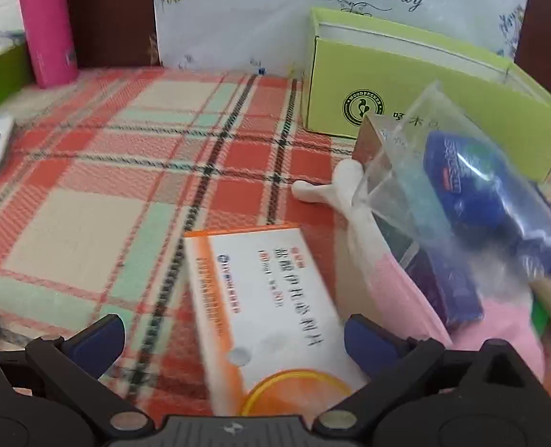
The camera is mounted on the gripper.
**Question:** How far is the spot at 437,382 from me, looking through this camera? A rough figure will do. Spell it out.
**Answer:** Three inches

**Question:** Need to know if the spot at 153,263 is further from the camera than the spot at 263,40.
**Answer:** No

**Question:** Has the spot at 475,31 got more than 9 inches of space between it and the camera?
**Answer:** Yes

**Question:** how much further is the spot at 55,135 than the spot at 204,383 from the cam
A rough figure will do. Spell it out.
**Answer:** Five inches

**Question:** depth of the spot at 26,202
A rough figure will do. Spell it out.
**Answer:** Eight inches

